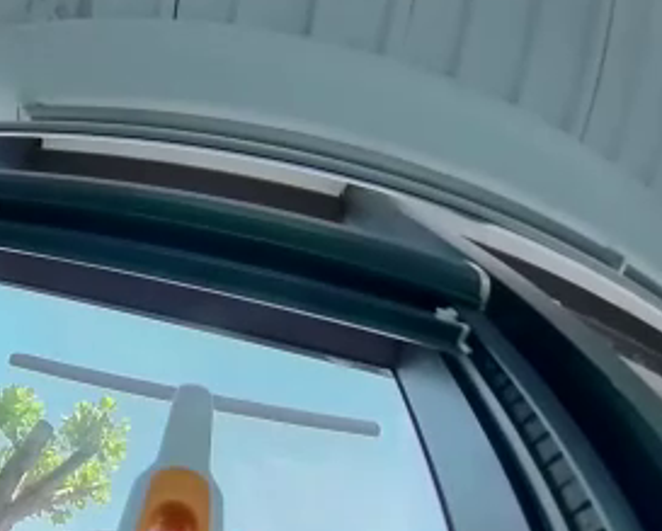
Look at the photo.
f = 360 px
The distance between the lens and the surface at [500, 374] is 0.23 meters.
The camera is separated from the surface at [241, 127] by 0.95 meters.
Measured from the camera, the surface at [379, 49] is 1.23 meters away.
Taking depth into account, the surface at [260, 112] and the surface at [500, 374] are 0.92 meters apart.
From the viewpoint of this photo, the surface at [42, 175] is 0.24 meters away.
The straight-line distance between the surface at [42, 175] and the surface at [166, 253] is 0.13 meters.
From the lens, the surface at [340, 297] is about 0.27 meters away.
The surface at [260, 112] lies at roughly 0.98 meters from the camera.
